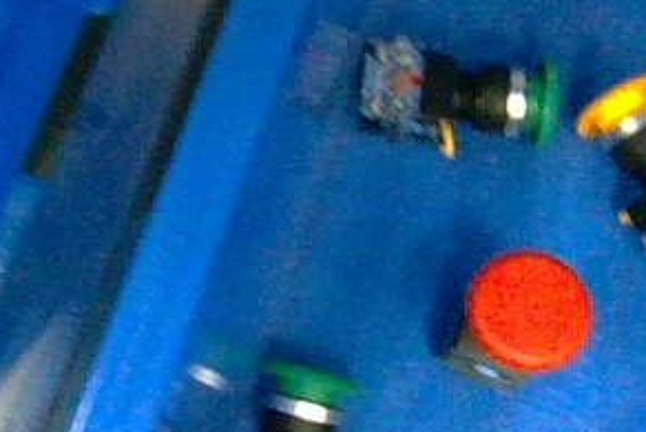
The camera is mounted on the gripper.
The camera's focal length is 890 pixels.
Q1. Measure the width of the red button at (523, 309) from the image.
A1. 36 millimeters

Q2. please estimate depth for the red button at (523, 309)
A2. 262 millimeters

